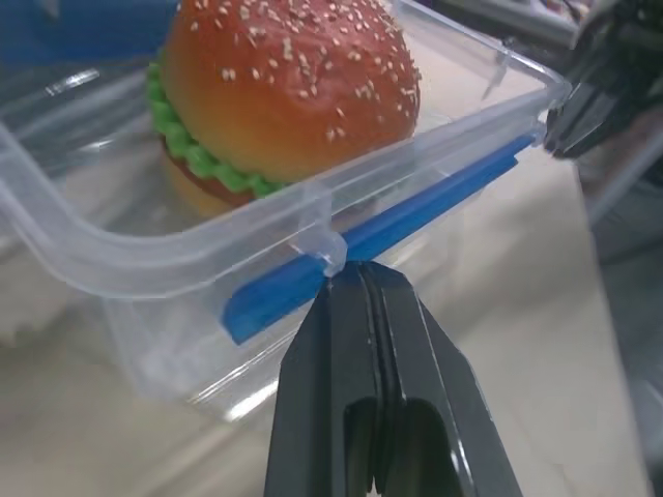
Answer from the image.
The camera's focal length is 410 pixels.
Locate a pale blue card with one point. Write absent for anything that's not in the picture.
absent
